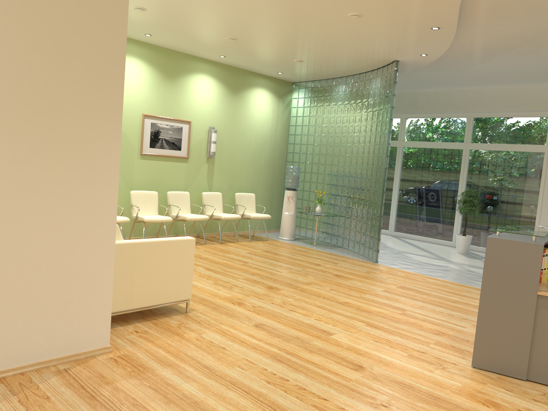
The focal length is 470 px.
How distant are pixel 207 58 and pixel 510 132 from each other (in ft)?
20.9

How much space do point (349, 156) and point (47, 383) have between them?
23.3 ft

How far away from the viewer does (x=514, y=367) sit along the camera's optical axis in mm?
3707

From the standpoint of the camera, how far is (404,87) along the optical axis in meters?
10.8

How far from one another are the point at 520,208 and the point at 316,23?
6304 millimetres

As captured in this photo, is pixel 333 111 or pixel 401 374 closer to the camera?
pixel 401 374

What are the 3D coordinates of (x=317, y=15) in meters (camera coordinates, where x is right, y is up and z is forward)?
(0.53, 2.31, 5.79)

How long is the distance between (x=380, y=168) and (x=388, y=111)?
968 millimetres

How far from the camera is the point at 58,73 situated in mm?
3074

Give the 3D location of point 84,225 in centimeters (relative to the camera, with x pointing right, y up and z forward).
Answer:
(-132, -14, 332)

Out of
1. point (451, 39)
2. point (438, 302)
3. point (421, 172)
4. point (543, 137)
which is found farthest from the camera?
point (421, 172)

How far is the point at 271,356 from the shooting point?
3.75 metres

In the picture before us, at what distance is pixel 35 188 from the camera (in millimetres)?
3057

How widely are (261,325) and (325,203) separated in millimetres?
5589

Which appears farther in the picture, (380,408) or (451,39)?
(451,39)

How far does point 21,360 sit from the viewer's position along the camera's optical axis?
10.3ft

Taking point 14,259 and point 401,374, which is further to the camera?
point 401,374

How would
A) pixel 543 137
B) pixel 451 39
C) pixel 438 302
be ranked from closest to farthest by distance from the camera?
pixel 438 302, pixel 451 39, pixel 543 137

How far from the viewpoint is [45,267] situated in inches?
125

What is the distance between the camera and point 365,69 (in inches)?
337

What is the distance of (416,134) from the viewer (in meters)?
11.4

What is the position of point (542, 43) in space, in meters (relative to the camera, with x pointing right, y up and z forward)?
(3.75, 2.26, 6.64)

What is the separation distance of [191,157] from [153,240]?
4.79 m
